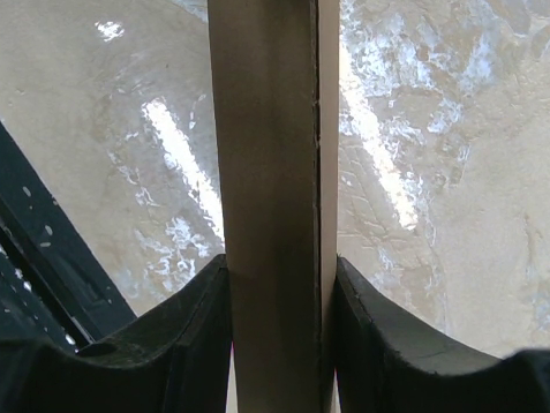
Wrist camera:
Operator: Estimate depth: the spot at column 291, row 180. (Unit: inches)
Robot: 4.5 inches
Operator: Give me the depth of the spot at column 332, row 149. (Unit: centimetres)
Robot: 12.2 centimetres
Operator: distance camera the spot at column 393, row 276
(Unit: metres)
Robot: 0.274 metres
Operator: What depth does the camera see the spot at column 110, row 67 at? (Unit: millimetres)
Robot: 233 millimetres
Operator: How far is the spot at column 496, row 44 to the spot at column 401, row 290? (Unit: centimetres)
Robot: 14.8 centimetres
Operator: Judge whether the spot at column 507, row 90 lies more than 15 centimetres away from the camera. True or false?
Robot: true
